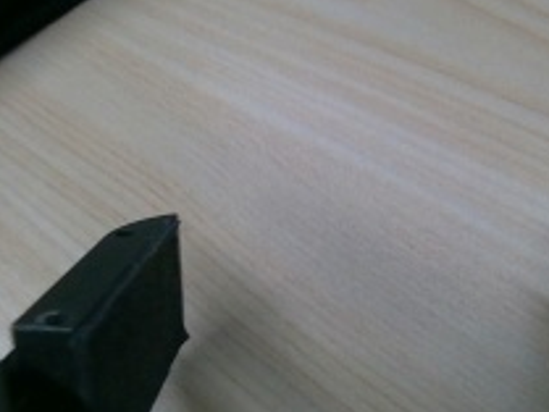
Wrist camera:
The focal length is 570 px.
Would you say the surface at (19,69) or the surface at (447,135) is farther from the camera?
surface at (19,69)

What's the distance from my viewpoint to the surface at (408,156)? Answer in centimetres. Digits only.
12.5

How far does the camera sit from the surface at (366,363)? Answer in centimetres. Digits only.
10.2

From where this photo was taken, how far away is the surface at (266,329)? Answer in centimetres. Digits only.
10.8

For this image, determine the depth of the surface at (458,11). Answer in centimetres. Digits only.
14.6

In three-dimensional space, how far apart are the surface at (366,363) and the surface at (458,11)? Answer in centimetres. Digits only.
9.6

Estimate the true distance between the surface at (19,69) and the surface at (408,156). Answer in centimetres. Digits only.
10.1

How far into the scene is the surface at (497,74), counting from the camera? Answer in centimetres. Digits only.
13.4

